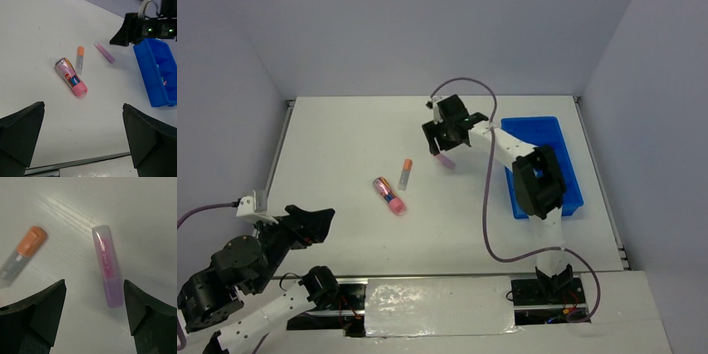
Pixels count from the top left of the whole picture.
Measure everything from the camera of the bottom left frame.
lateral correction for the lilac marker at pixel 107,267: Right
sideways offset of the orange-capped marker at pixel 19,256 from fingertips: Left by 4.7in
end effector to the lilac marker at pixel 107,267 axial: 1.9in
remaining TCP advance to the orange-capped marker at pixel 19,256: 2.8in
